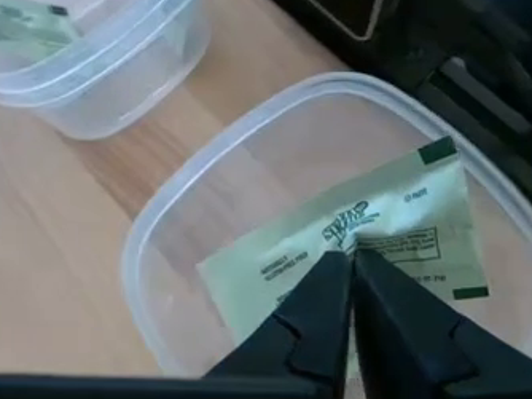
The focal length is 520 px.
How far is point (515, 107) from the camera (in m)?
0.178
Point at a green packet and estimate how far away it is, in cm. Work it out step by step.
Location: (397, 213)
Endpoints: (200, 269), (470, 216)
Size in pixels = √((470 − 200)² + (269 − 216)²) = 275 px
Actual size ≈ 6.3 cm
Distance = focal length × actual size / size in pixels = 520 × 6.3 / 275 = 11.9 cm
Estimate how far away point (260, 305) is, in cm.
11.8
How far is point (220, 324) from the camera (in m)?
0.165
